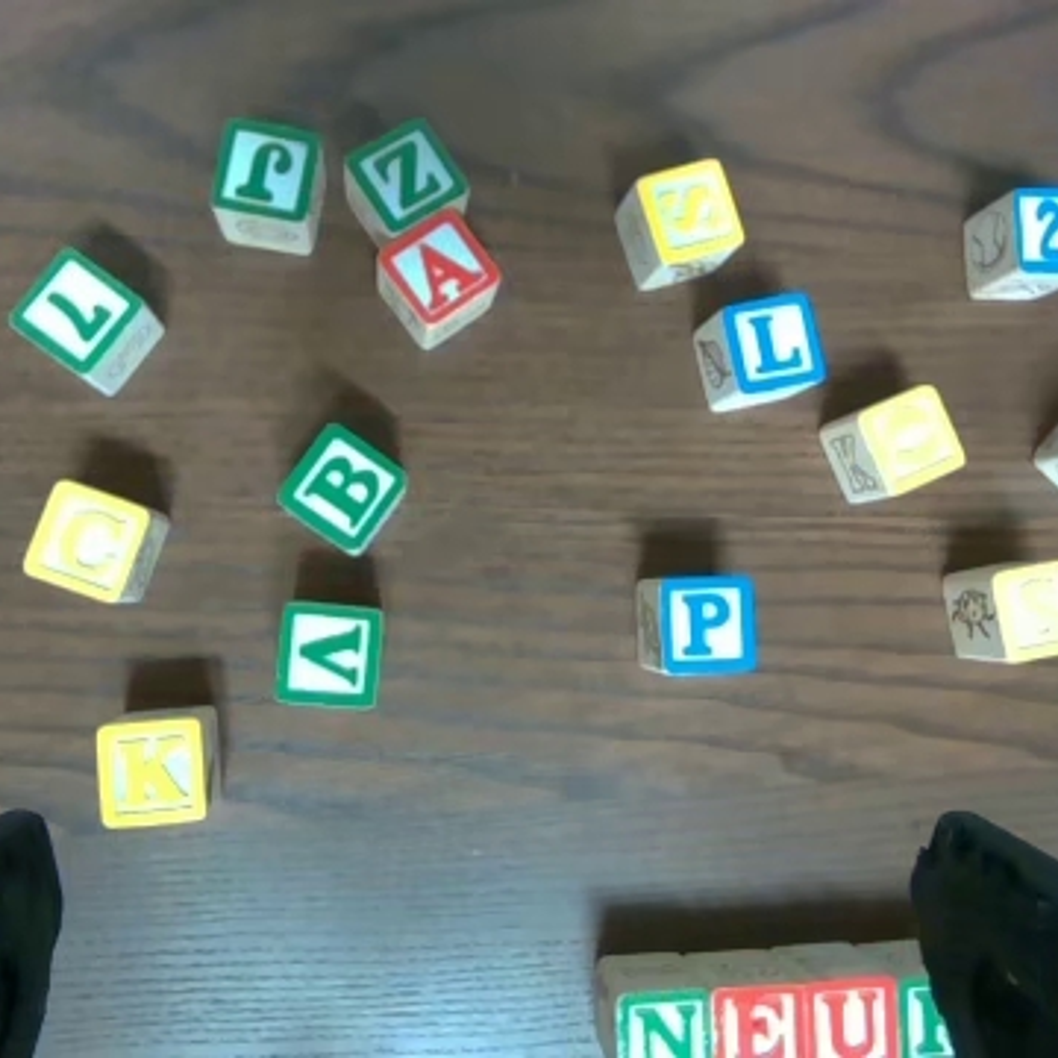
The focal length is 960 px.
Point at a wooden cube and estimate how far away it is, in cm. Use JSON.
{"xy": [680, 221], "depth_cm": 30.9}
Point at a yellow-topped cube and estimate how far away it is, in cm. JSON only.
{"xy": [157, 750], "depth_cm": 28.1}
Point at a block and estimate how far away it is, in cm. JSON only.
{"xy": [83, 318], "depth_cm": 28.7}
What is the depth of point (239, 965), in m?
0.31
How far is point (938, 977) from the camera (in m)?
0.09
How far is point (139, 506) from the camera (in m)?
0.28
